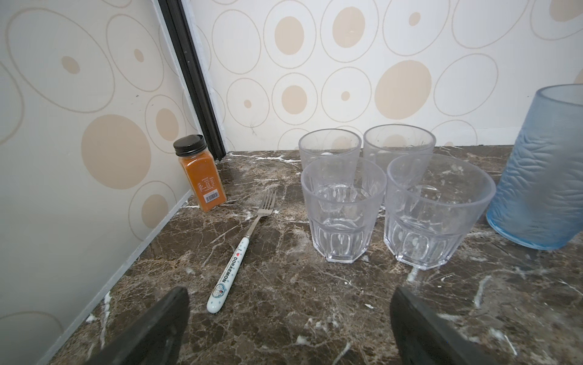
Prompt: If the picture were rotated 90 degrees to the right, would the tall blue tumbler near (531, 224) sit below or above the frosted tumbler near (347, 219)?
a. above b. below
Response: b

Prompt: In a horizontally flipped print of this photo, which half, right or left, should you tell a friend to check for the tall blue tumbler near (531, 224)?
a. right b. left
Response: b

Prompt: Nudge the frosted tumbler near (347, 219) a little leftward in the picture: are the white handle and the frosted tumbler near (347, 219) then closer together or further apart?
a. closer together b. further apart
Response: a

Prompt: Sweeping upward from the bottom border of the picture, would the white handle be reached after the tall blue tumbler near (531, 224)?
a. no b. yes
Response: a

